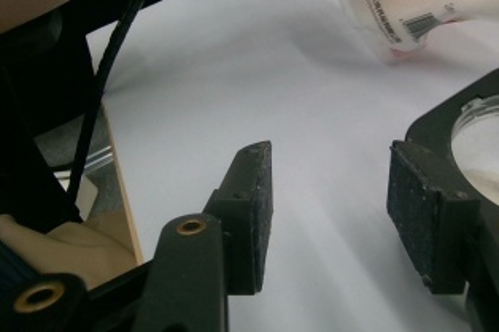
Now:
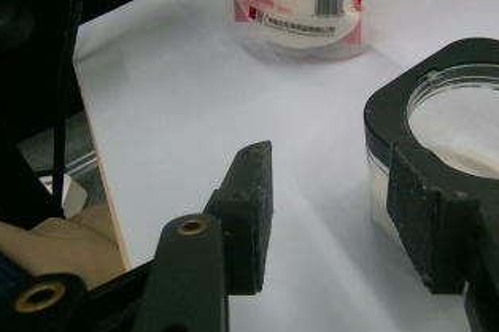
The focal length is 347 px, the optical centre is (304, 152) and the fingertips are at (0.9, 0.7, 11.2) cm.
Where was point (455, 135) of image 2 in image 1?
[490, 161]
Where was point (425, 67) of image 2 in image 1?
[468, 94]
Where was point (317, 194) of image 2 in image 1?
[341, 213]
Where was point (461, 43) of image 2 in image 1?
out of view
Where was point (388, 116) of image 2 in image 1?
[429, 141]
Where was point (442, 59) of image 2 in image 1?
[487, 86]
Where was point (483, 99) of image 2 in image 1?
out of view
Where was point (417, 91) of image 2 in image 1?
[460, 119]
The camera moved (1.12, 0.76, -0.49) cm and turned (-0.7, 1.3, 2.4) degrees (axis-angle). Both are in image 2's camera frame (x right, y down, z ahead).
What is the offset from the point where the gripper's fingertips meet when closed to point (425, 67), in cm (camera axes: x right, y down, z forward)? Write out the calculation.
In image 1: (468, 94)
Lens distortion: small
Corrected for the turn = (468, 94) rotated by (0.7, -1.3, -2.4) degrees = (456, 84)
Disparity in x = 456 − 425 = 31 px
Pixels from centre = 456 − 304 = 152 px
Depth = (focal length × move right − pixels from centre × move ahead) / disparity = (347 × 1.12 − 152 × (-0.49)) / 31 = (388.64 − (-74.48)) / 31 = 463.12 / 31 = 14.9 cm
Right of the camera = (x − centre x) × depth / focal length = (425 − 304) × 14.9 / 347 = 5.2 cm
Down from the camera = (y − centre y) × depth / focal length = (67 − 152) × 14.9 / 347 = -3.6 cm
Offset = (right, down, depth) − fingertips = (5.2, -3.6, 14.9) − (0.9, 0.7, 11.2) = (4.3, -4.3, 3.7) cm
Would the fingertips close on that exact spot? no
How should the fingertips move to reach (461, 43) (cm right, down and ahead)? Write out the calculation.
In image 1: out of view, so can't triangulate
Depth by eye ≈ 14.7 cm
Right of the camera = (x − centre x) × depth / focal length = (461 − 304) × 14.7 / 347 = 6.7 cm
Down from the camera = (y − centre y) × depth / focal length = (43 − 152) × 14.7 / 347 = -4.6 cm
Offset = (right, down, depth) − fingertips = (6.7, -4.6, 14.7) − (0.9, 0.7, 11.2) = (5.8, -5.3, 3.5) cm
Would the fingertips close on that exact spot? no
